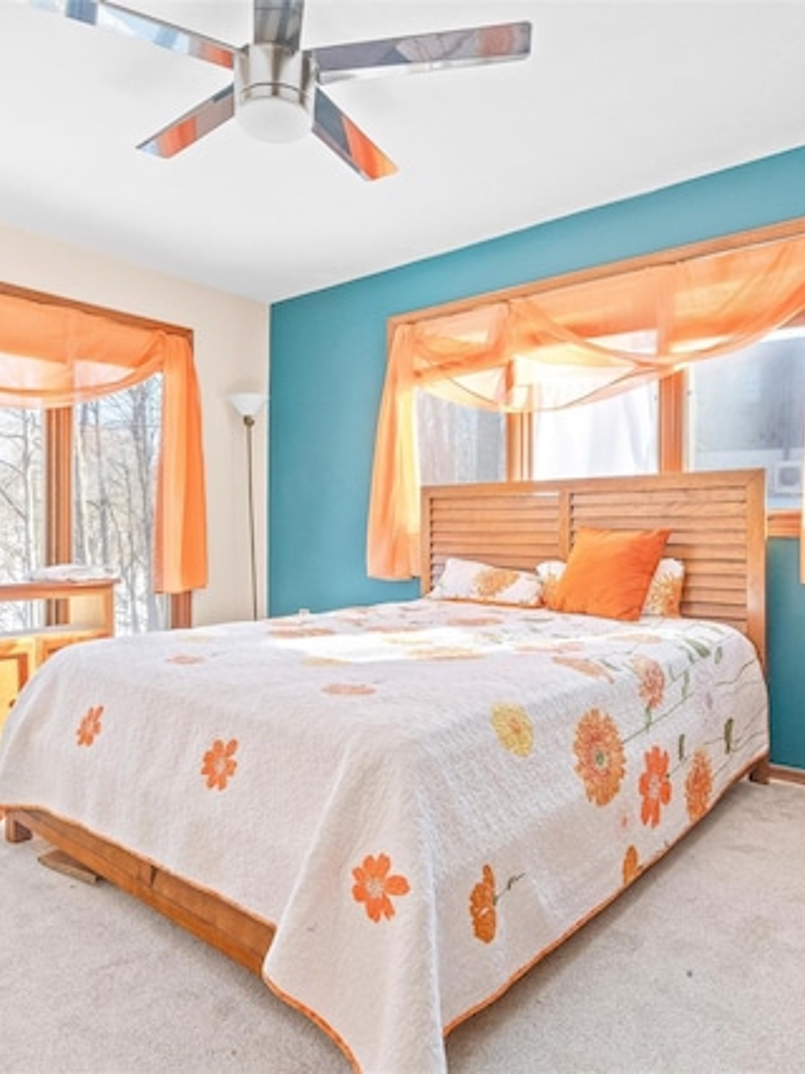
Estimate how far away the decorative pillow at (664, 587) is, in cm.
292.3
